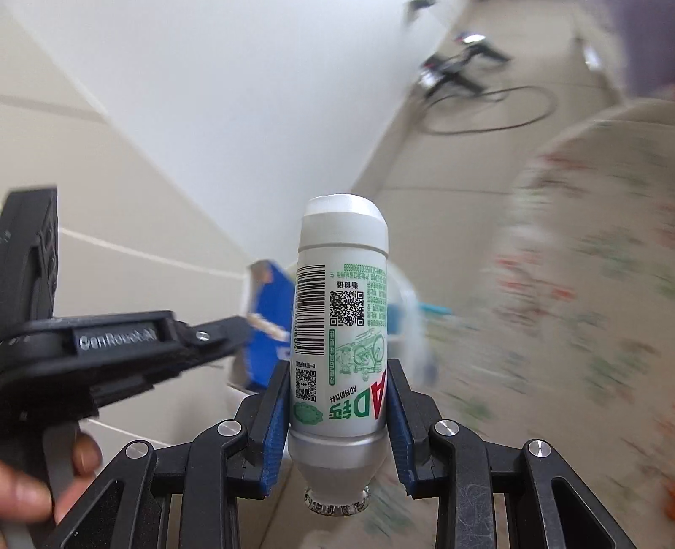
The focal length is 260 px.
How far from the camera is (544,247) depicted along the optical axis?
18.7 centimetres

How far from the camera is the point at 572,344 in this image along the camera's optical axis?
143mm

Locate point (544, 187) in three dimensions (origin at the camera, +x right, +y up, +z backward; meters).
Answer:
(0.205, 0.096, -0.208)

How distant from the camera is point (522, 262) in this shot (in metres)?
0.191

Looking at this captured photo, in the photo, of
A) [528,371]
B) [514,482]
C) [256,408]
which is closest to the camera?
[514,482]

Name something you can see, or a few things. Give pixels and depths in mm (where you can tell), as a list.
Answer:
- box (266, 334)
- bin (405, 304)
- white bottle (342, 296): 93 mm

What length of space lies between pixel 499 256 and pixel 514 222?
4.2cm

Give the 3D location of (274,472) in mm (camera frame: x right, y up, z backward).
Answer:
(-21, -59, -66)

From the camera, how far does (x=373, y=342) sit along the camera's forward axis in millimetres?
95

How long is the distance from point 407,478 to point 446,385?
0.418 feet

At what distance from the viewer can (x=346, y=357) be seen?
9.0cm

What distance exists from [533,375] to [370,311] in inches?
5.73

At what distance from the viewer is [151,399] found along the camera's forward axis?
28.0 cm

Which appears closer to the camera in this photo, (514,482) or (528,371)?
(514,482)

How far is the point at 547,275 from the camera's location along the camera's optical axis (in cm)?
17.6

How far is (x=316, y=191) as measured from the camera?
651 millimetres

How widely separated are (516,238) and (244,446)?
24.5cm

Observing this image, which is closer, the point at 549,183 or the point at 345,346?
the point at 345,346
